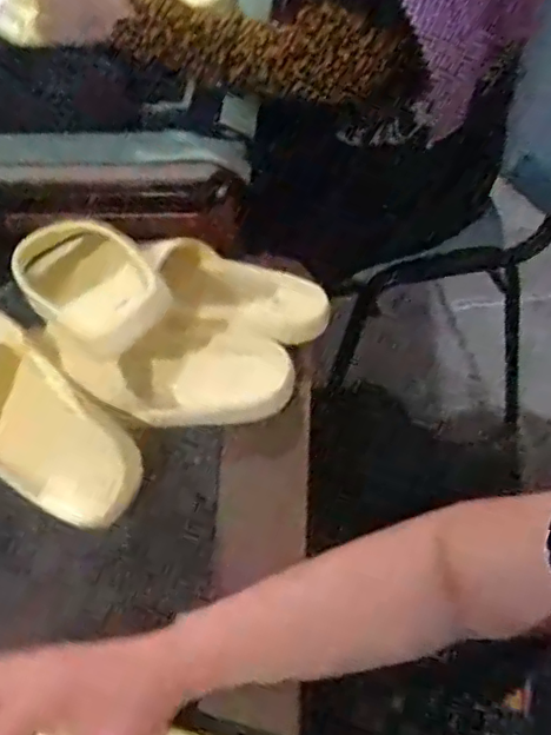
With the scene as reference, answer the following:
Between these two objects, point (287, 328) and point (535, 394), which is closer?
point (287, 328)

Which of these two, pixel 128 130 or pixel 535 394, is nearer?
pixel 128 130

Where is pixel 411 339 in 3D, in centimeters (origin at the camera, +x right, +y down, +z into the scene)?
(27.3, -5.6, 144.7)

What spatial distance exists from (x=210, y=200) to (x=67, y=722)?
19.11 inches

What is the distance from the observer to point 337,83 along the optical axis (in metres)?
0.747

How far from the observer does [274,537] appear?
62.8 centimetres

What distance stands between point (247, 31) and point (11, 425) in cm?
46.1

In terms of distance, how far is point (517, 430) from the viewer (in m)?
1.290

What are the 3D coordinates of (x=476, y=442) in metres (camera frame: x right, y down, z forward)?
(0.355, 0.132, 1.289)

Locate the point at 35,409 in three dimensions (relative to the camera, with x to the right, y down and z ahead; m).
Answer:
(-0.188, 0.033, 0.552)

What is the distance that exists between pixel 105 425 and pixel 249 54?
0.420 meters

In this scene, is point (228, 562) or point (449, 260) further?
point (449, 260)

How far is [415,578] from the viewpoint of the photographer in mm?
459

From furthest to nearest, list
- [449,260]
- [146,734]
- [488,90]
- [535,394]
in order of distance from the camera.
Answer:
[535,394]
[449,260]
[488,90]
[146,734]

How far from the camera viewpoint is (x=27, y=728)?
426mm

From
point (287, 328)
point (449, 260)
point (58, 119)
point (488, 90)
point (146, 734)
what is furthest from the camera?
point (449, 260)

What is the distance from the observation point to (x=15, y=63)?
2.339 feet

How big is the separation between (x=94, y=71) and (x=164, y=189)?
0.153 m

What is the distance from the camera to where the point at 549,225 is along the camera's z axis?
3.356ft

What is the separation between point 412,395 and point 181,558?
88.8 cm

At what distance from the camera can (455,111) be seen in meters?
0.846

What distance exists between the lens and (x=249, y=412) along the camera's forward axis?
2.042 ft

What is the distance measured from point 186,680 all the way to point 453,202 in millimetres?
751
